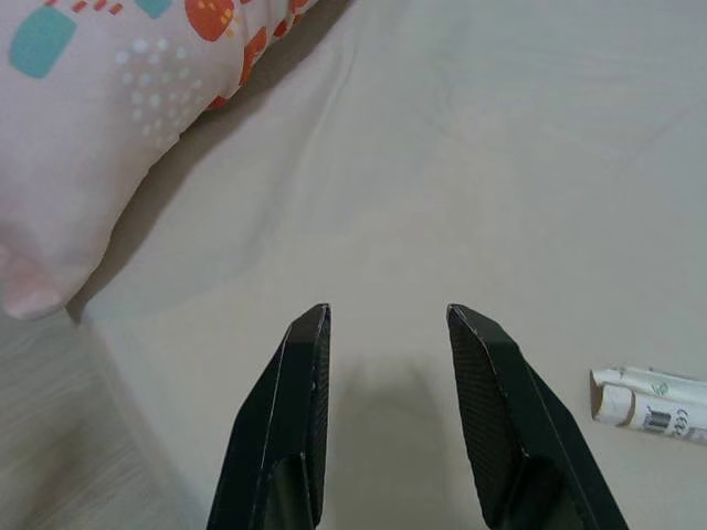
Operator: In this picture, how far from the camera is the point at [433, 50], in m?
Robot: 0.421m
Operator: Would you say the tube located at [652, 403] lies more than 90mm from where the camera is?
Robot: yes
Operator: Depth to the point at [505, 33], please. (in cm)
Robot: 43.4cm
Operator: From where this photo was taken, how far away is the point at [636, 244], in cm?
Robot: 29.1cm
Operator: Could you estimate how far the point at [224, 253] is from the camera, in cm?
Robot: 29.8cm
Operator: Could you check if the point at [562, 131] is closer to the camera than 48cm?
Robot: yes
